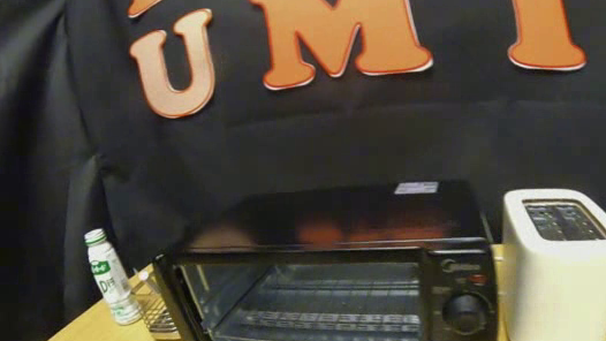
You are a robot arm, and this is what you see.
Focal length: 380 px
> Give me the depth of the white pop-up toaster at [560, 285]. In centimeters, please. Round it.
28 centimeters or so.
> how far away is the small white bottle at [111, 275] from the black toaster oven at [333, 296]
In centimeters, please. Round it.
Roughly 37 centimeters.
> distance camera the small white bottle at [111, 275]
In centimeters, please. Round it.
Looks like 54 centimeters.
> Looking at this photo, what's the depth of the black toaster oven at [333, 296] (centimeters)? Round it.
It's roughly 45 centimeters from the lens.
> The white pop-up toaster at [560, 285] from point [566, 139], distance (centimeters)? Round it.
About 44 centimeters apart.
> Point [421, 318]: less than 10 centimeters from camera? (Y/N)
N
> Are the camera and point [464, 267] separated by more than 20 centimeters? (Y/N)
Y
